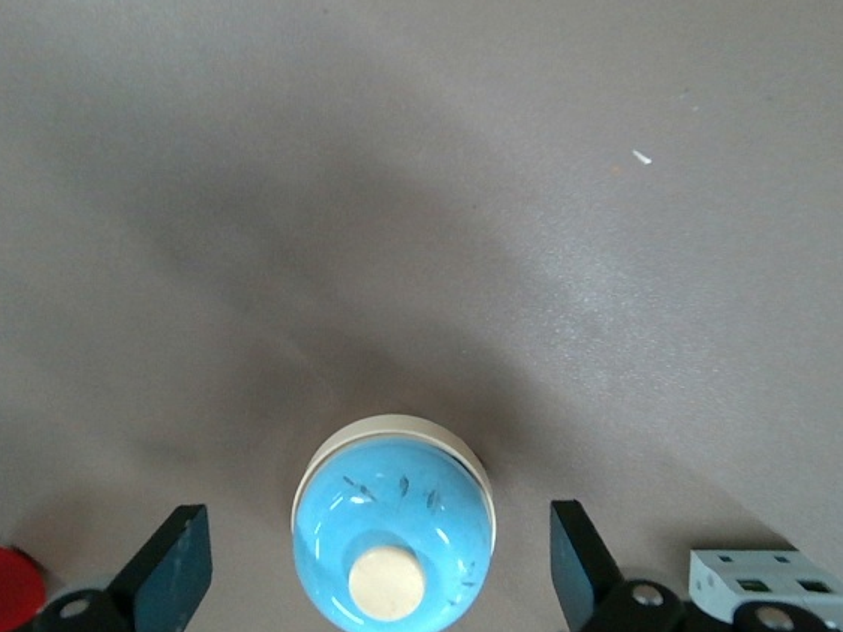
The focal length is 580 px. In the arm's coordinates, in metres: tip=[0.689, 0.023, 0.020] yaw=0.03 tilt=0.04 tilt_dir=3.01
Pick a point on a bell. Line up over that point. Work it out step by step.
Bell: at (391, 544)
Going straight down, the gripper lands at: (379, 512)
Error right in the image ≈ 0.004 m
Error up in the image ≈ -0.002 m
Image right, in the arm's axes = (cos(yaw), sin(yaw)) = (cos(0.03), sin(0.03)) = (1.000, 0.030)
Image up, in the arm's axes = (-sin(yaw), cos(yaw)) = (-0.030, 1.000)
Move = error right × image right + error up × image up = 0.004 × (1.000, 0.030) + (-0.002) × (-0.030, 1.000) = (0.004, -0.002) m
New position = tip + move = (0.689, 0.023) + (0.004, -0.002) = (0.693, 0.021) m
Distance to move = √(0.004² + (-0.002)²) = 0.004 m
Already lined up (within 0.02 m)? 0.004 < 0.02, so yes
